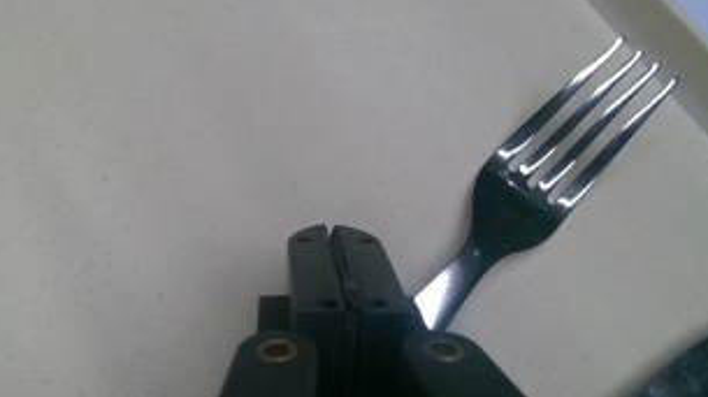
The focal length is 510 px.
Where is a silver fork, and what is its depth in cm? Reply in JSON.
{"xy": [518, 217], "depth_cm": 12.8}
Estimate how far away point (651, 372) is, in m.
0.119
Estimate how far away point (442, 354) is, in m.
0.070
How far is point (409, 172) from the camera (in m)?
0.128
